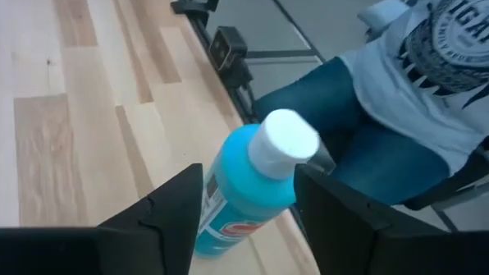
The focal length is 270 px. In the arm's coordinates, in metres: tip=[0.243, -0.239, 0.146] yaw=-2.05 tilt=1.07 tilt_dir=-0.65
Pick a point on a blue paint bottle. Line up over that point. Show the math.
Blue paint bottle: at (249, 193)
Spot straight below the gripper: (234, 203)
Offset right in the picture ≈ 0.006 m
Offset up in the picture ≈ 0.004 m
Picture right, in the arm's axes = (cos(yaw), sin(yaw)) = (cos(-2.05), sin(-2.05)) = (-0.461, -0.887)
Picture up, in the arm's axes = (-sin(yaw), cos(yaw)) = (0.887, -0.461)
Move = offset right · picture right + offset up · picture up = 0.006 · (-0.461, -0.887) + 0.004 · (0.887, -0.461) = (0.001, -0.007) m
New position = tip + move = (0.243, -0.239) + (0.001, -0.007) = (0.244, -0.246) m
Length of the move = √(0.001² + (-0.007)²) = 0.007 m
Lined up already (within 0.02 m)? 0.007 < 0.02, so yes
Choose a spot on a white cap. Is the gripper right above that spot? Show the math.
White cap: at (283, 146)
Spot straight below the gripper: (234, 203)
Offset right in the picture ≈ 0.012 m
Offset up in the picture ≈ 0.013 m
Picture right, in the arm's axes = (cos(yaw), sin(yaw)) = (cos(-2.05), sin(-2.05)) = (-0.461, -0.887)
Picture up, in the arm's axes = (-sin(yaw), cos(yaw)) = (0.887, -0.461)
Move = offset right · picture right + offset up · picture up = 0.012 · (-0.461, -0.887) + 0.013 · (0.887, -0.461) = (0.006, -0.017) m
New position = tip + move = (0.243, -0.239) + (0.006, -0.017) = (0.249, -0.256) m
Length of the move = √(0.006² + (-0.017)²) = 0.018 m
Lined up (within 0.02 m)? 0.018 < 0.02, so yes
